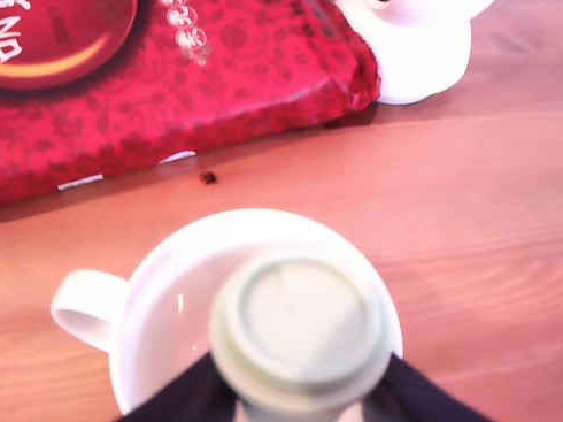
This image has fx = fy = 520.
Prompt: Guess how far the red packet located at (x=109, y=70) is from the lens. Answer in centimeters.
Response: 23.9

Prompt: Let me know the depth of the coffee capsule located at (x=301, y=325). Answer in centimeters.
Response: 10.0

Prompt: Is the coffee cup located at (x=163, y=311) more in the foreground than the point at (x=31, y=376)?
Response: yep

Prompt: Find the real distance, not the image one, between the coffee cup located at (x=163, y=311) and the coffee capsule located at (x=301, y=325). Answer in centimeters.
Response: 7.0

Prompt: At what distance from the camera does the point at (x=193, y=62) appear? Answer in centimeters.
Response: 24.5

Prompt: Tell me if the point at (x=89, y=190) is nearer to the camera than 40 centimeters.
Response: yep

